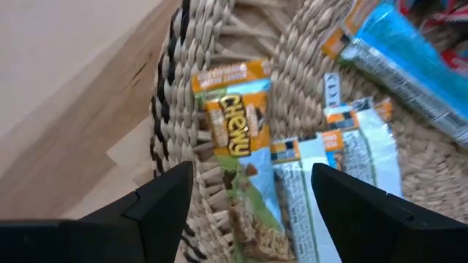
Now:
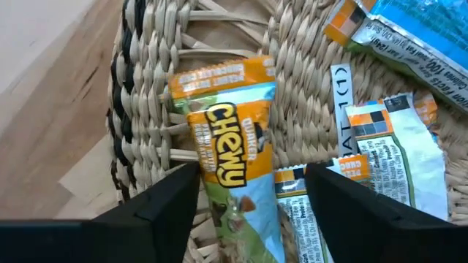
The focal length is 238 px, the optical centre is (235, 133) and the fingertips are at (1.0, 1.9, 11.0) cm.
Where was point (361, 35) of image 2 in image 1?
[347, 53]
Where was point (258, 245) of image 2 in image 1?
[260, 202]
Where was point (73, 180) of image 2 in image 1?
[117, 151]
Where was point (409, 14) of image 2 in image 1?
[380, 41]
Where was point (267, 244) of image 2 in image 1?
[267, 203]
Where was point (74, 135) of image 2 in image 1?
[123, 115]
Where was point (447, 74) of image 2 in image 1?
[407, 85]
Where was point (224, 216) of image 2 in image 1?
[234, 180]
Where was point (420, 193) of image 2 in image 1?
[379, 171]
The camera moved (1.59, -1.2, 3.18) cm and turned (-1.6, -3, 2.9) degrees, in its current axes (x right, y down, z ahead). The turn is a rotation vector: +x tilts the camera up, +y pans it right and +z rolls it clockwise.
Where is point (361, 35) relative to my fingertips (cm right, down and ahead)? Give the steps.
Same point in image 1: (347, 53)
Lens distortion: small
With the camera's turn undone = (347, 53) rotated by (1.6, 3, -2.9) degrees = (359, 37)
Shift in x = 359 - 361 = -2 px, too small to triangulate
Depth by eye ≈ 10.3 cm
Right of the camera = (x - centre x) · depth / focal length = (361 - 235) · 10.3 / 238 = 5.5 cm
Down from the camera = (y - centre y) · depth / focal length = (35 - 133) · 10.3 / 238 = -4.2 cm
Offset = (right, down, depth) - fingertips = (5.5, -4.2, 10.3) - (1.0, 1.9, 11.0) = (4.5, -6.1, -0.7) cm
Between the fingers? no
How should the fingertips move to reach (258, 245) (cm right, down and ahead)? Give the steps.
Same point in image 1: (260, 202)
Lens distortion: small
With the camera's turn undone = (260, 202) rotated by (1.6, 3, -2.9) degrees = (276, 194)
Shift in y = 194 - 245 = -51 px
Pixels from centre = 194 - 133 = 61 px
Depth = (focal length · move down - pixels from centre · move ahead) / shift = (238 · (-1.2) - 61 · 3.18) / (-51) = (-285.6 - 193.98) / (-51) = -479.58 / (-51) = 9.4 cm
Right of the camera = (x - centre x) · depth / focal length = (258 - 235) · 9.4 / 238 = 0.9 cm
Down from the camera = (y - centre y) · depth / focal length = (245 - 133) · 9.4 / 238 = 4.4 cm
Offset = (right, down, depth) - fingertips = (0.9, 4.4, 9.4) - (1.0, 1.9, 11.0) = (-0.1, 2.5, -1.6) cm
Between the fingers? no
